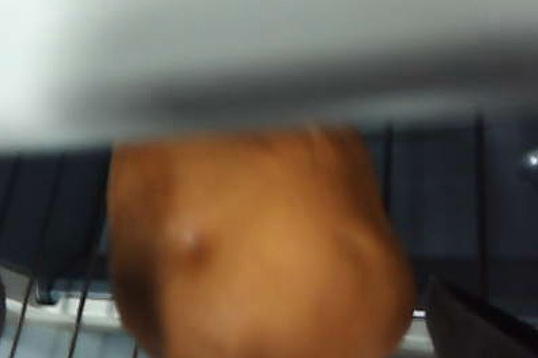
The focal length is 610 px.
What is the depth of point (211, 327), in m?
0.107
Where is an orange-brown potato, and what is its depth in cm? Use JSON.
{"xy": [263, 282], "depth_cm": 10.6}
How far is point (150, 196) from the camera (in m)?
0.120
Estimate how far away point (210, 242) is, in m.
0.111
